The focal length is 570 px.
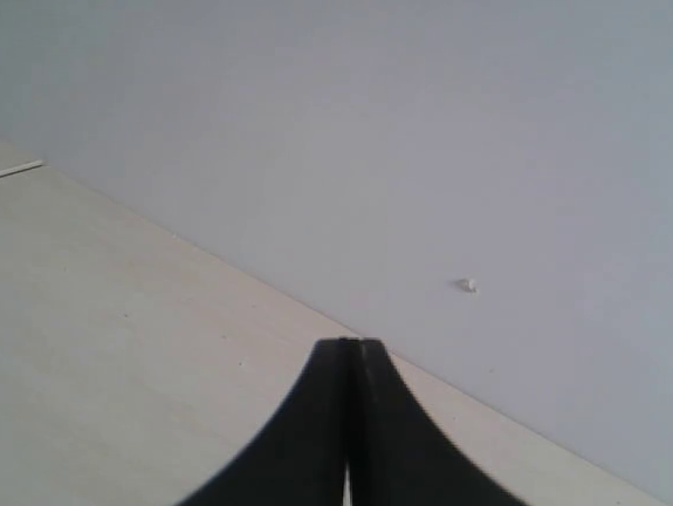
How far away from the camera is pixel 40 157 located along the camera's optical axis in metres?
0.691

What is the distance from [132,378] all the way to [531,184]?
0.420 metres

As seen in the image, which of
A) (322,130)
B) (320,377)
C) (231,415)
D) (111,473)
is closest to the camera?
(320,377)

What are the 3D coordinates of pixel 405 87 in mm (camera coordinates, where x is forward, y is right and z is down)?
(576, 70, -168)

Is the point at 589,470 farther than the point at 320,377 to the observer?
Yes

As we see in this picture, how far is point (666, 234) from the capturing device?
588mm

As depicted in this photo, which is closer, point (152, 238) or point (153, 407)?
point (153, 407)

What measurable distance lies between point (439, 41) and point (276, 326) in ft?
1.115

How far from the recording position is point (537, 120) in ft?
1.852

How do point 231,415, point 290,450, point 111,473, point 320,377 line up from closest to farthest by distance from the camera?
point 290,450 < point 320,377 < point 111,473 < point 231,415

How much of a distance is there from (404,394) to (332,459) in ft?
0.073

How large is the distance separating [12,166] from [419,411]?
690mm

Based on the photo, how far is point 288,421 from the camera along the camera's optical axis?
8.5cm

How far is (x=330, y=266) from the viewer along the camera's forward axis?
0.676 meters

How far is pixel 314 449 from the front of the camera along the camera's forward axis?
0.078m

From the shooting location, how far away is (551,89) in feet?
1.807

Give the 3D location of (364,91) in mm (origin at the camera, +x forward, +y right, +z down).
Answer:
(585, 29, -166)

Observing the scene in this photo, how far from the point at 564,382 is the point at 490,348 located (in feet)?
0.308

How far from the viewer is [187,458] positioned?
0.416 meters

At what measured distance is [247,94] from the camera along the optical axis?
0.610 metres

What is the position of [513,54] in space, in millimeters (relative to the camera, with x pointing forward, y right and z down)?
(544, 169, -190)

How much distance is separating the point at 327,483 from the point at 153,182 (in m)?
0.650

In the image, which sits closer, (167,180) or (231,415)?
(231,415)
